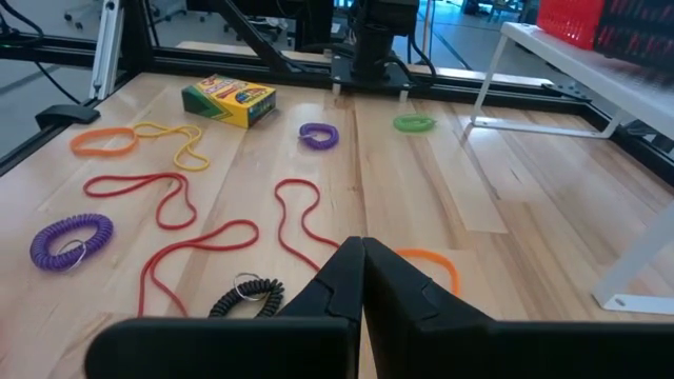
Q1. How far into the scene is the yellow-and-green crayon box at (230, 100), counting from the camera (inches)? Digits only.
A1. 16.5

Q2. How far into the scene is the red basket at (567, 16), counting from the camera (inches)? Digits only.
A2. 14.1

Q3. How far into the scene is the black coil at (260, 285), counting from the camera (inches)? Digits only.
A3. 9.1

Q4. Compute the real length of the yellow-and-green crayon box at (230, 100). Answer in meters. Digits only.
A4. 0.109

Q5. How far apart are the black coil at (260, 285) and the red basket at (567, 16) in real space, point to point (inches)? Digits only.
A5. 16.1

